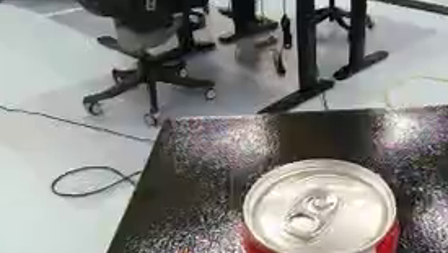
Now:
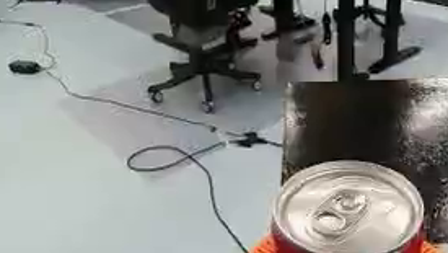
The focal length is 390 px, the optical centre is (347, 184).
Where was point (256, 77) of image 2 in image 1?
[210, 85]
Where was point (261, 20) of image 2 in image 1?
[219, 23]
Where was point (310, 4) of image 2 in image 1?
[272, 5]
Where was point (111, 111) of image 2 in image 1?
[40, 126]
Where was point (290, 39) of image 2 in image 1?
[251, 44]
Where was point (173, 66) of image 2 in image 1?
[116, 73]
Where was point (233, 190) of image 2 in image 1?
hidden
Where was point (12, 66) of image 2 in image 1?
out of view
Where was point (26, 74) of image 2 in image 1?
out of view
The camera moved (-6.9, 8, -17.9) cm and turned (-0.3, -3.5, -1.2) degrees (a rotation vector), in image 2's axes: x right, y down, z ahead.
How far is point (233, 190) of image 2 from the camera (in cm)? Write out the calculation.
Match in image 1: hidden, so can't triangulate
Depth by eye ~ 165.7 cm
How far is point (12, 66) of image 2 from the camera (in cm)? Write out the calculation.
Match in image 1: out of view, so can't triangulate
Depth by eye ~ 254.3 cm
